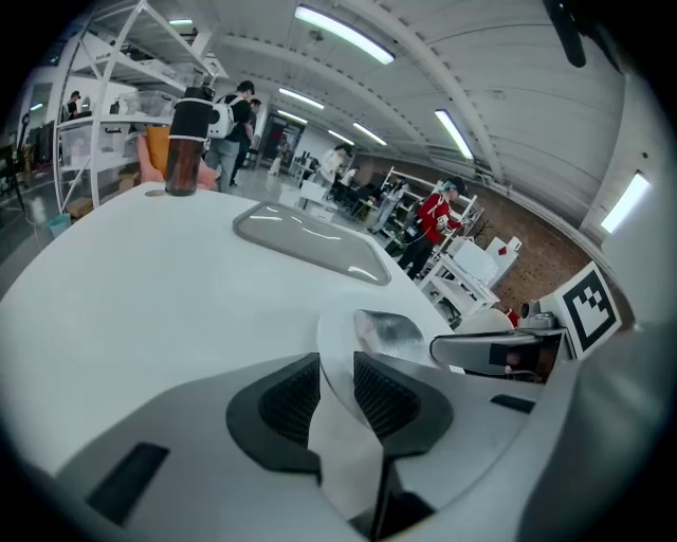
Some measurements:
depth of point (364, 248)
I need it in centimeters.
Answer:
48.5 centimetres
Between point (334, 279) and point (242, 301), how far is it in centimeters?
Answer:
15.8 centimetres
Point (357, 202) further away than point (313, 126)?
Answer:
no
